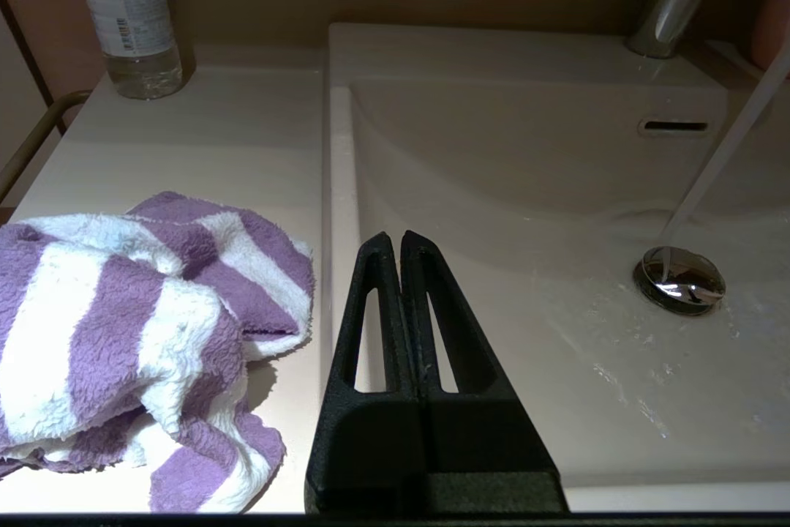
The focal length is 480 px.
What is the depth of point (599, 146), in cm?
43.0
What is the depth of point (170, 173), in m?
0.368
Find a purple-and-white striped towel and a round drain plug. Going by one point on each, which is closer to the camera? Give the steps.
Purple-and-white striped towel: at (83, 337), depth: about 17.8 cm
Round drain plug: at (680, 279), depth: about 37.7 cm
Comparison: 17.8 < 37.7
Answer: purple-and-white striped towel
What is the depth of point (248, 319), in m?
0.251
